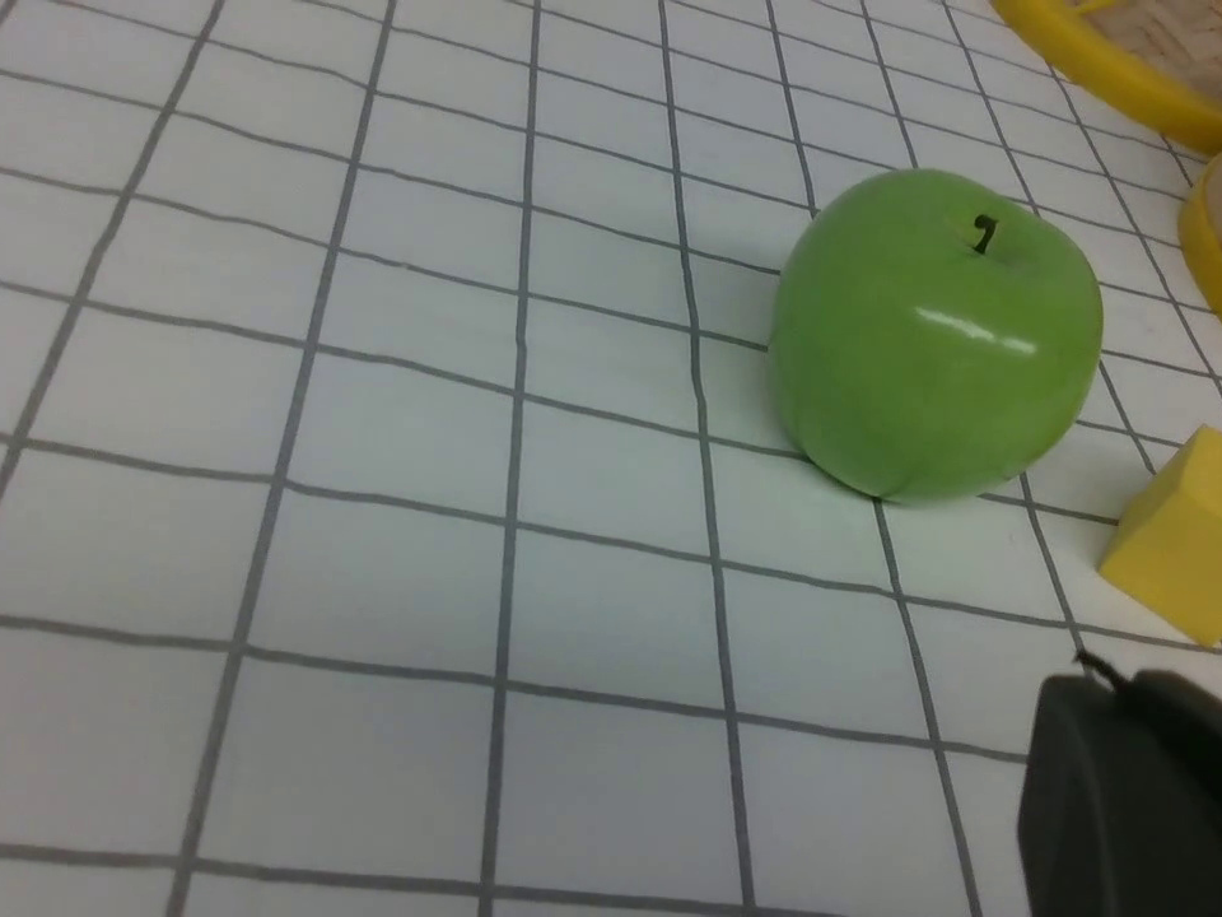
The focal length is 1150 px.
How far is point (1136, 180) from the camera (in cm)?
47.8
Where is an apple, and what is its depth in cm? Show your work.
Pixel: (938, 320)
Endpoints: (856, 490), (1002, 198)
Size in the image = sqrt((1002 - 856)^2 + (490 - 198)^2) = 326 px
Physical size: about 7.7 cm
Depth = focal length * physical size / size in the image = 1150 * 7.7 / 326 = 27.2 cm
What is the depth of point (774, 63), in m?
0.44
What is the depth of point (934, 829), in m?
0.23
